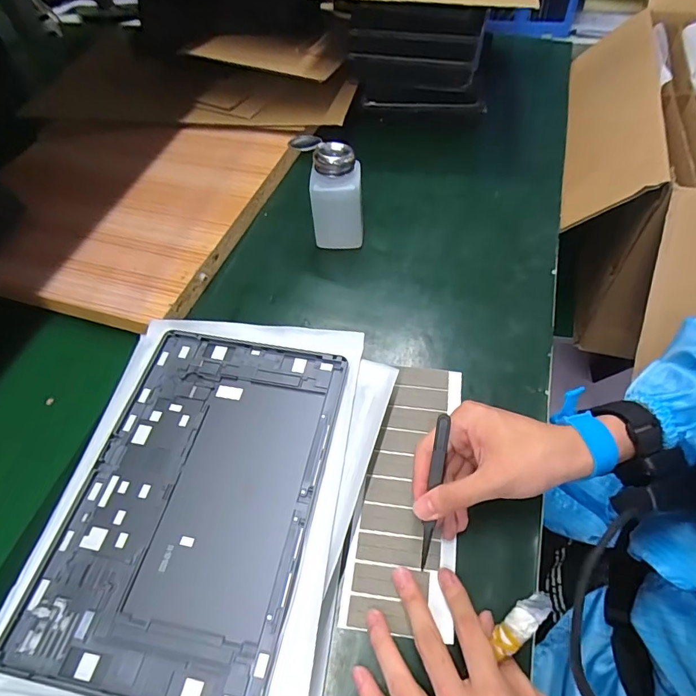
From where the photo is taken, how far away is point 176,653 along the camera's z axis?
0.27 meters

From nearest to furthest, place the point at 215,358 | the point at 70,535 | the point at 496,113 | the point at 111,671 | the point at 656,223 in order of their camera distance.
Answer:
the point at 111,671 → the point at 70,535 → the point at 215,358 → the point at 656,223 → the point at 496,113

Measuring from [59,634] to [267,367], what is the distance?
0.22m

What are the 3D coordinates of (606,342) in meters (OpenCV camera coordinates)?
(0.390, -0.008, 0.654)

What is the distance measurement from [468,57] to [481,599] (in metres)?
0.61

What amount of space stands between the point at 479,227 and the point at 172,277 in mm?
349

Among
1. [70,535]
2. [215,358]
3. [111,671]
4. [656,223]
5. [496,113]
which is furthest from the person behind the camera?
[496,113]

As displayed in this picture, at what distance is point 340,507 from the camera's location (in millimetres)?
324

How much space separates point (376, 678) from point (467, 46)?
66.4 cm

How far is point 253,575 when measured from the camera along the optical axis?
29.3 cm

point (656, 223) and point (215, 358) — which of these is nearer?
point (215, 358)

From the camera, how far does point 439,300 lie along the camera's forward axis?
1.519 ft

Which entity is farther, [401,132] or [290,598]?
[401,132]

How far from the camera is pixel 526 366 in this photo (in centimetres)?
41.4

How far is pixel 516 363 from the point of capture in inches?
16.41

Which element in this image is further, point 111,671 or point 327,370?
point 327,370

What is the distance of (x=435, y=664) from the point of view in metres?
0.27

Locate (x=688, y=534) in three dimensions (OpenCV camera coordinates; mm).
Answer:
(243, 133, 302)

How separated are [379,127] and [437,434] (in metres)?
0.48

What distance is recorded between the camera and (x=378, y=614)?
0.30 metres

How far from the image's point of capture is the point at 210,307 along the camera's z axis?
0.48 metres

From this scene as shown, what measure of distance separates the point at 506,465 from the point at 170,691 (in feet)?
0.81

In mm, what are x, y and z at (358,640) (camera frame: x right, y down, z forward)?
(8, 201, 297)
